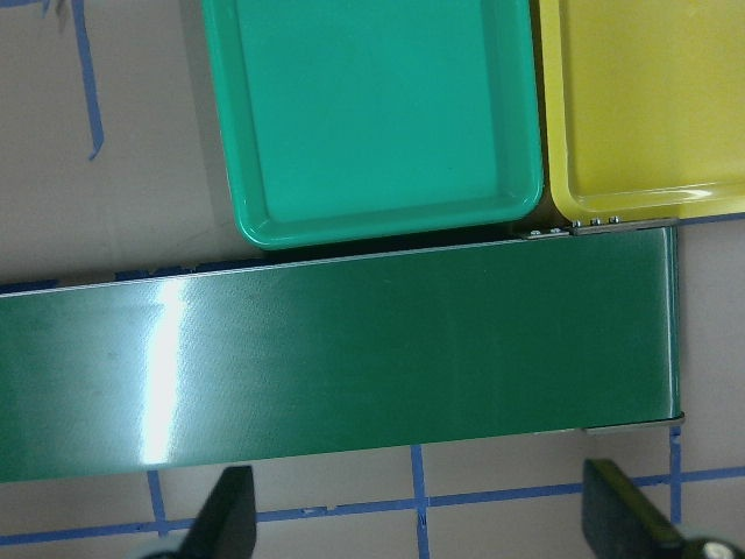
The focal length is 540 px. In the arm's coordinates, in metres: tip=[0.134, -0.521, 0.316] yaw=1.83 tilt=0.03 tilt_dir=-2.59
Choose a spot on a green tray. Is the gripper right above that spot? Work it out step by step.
Green tray: at (378, 117)
Where the gripper would land: (394, 329)
Gap right in the image ≈ -0.009 m
Gap up in the image ≈ 0.170 m
Image right, in the arm's axes = (cos(yaw), sin(yaw)) = (cos(1.83), sin(1.83)) = (-0.256, 0.967)
Image up, in the arm's axes = (-sin(yaw), cos(yaw)) = (-0.967, -0.256)
Move = gap right × image right + gap up × image up = -0.009 × (-0.256, 0.967) + 0.170 × (-0.967, -0.256) = (-0.162, -0.052) m
New position = tip + move = (0.134, -0.521) + (-0.162, -0.052) = (-0.028, -0.573) m
Distance to move = √((-0.162)² + (-0.052)²) = 0.170 m
Lined up (within 0.02 m)? 0.170 ≥ 0.02, so no
